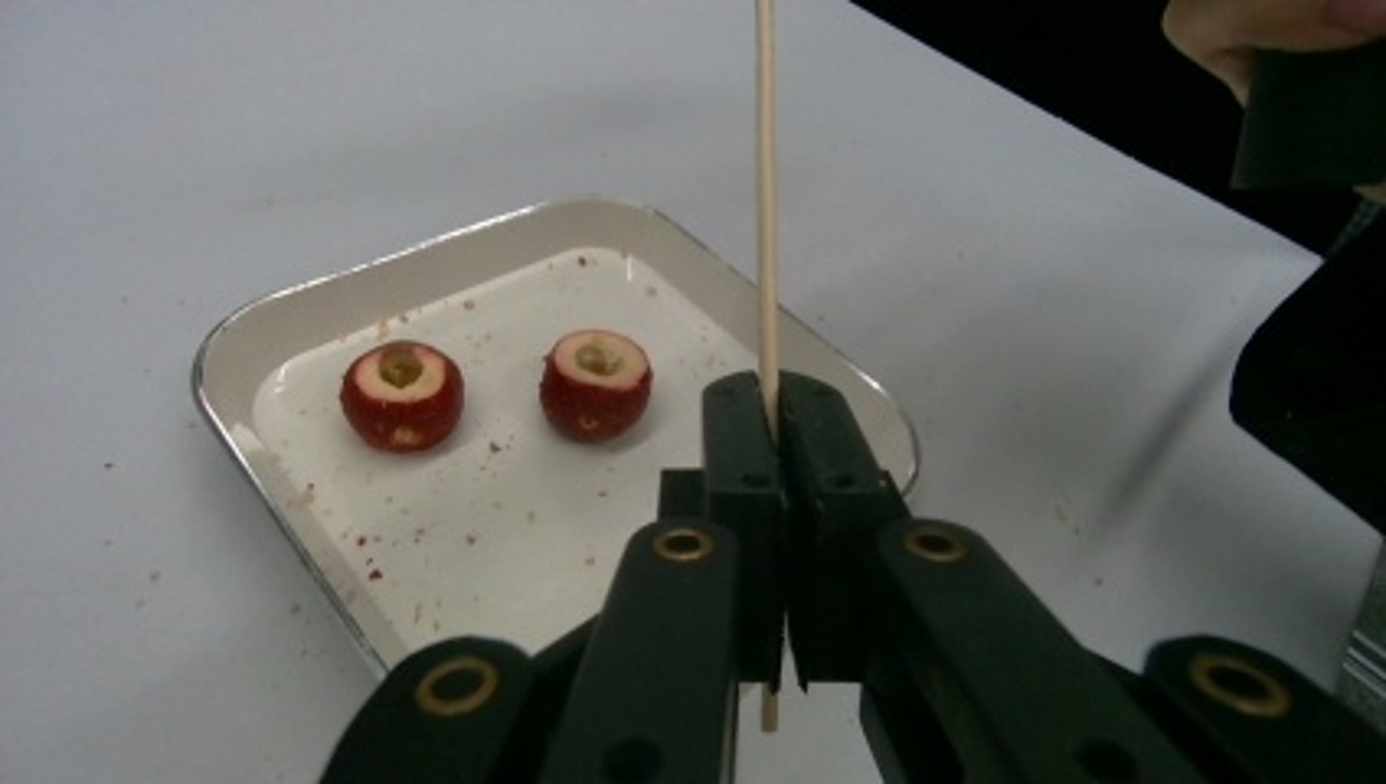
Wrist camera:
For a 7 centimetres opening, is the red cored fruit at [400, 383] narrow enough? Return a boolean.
True
